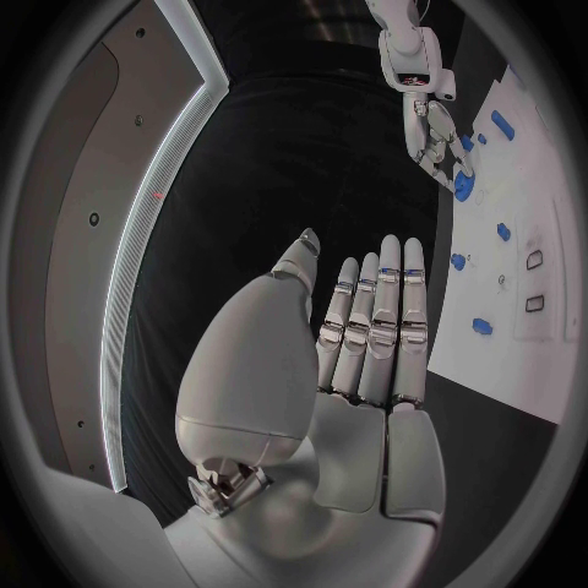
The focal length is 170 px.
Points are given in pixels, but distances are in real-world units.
spatial distance point (191, 289) to point (249, 246) ... 13.1 inches
point (219, 154) range from camera ... 31.4 inches
depth of point (249, 246) ... 26.0 inches
